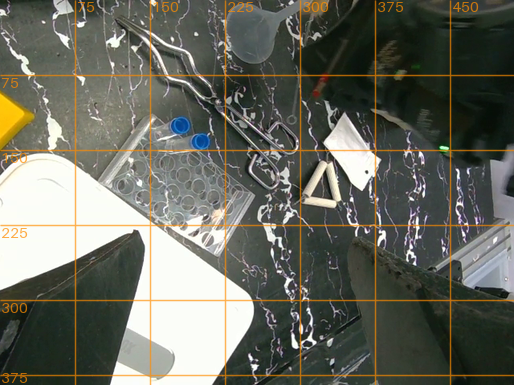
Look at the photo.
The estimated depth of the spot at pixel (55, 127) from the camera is 29 centimeters.
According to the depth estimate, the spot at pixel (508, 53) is 16 centimeters from the camera.
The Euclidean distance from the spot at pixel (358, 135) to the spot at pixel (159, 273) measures 32 centimeters.
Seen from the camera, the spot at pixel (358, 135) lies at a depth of 48 centimeters.
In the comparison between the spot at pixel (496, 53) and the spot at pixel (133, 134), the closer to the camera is the spot at pixel (496, 53).
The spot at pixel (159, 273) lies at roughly 34 centimeters from the camera.
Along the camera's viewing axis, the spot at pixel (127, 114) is 32 centimeters out.
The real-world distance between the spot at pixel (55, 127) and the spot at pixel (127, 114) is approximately 6 centimeters.
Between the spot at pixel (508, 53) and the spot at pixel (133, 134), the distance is 28 centimeters.
